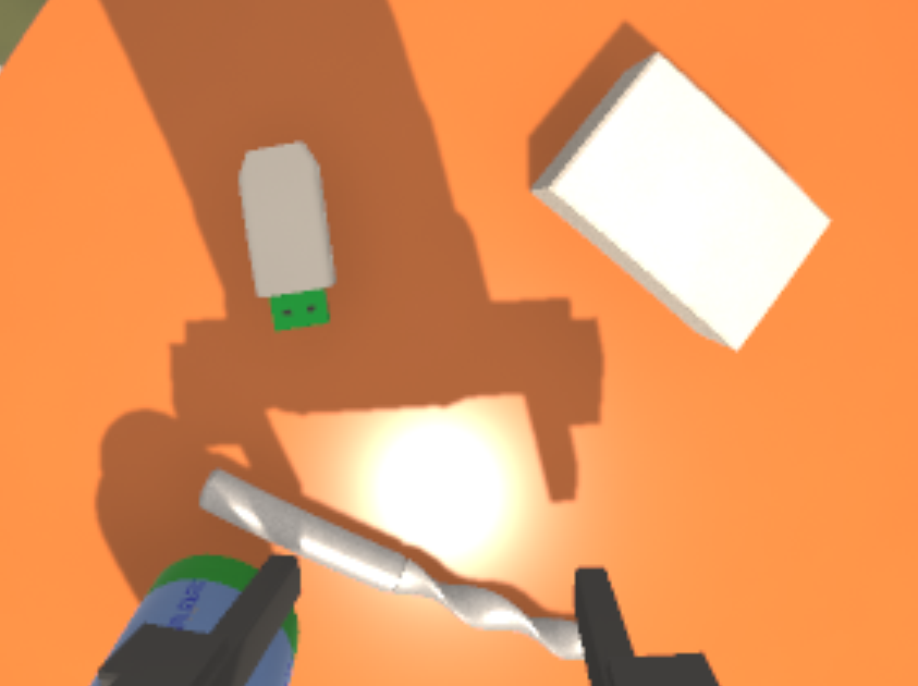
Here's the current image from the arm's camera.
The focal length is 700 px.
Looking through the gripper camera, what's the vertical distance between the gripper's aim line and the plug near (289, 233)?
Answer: Up: 8.4 cm.
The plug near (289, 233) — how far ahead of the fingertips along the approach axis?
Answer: 0.7 cm.
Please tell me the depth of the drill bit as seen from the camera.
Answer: 17.5 cm.
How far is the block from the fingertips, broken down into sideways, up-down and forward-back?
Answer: Right: 5.7 cm / up: 9.1 cm / back: 0.0 cm.
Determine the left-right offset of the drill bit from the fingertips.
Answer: Left: 1.7 cm.
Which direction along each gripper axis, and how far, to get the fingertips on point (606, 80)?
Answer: Right: 4.3 cm / up: 12.5 cm / forward: 2.3 cm.
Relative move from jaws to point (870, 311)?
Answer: Right: 13.0 cm / up: 6.4 cm / forward: 3.9 cm.
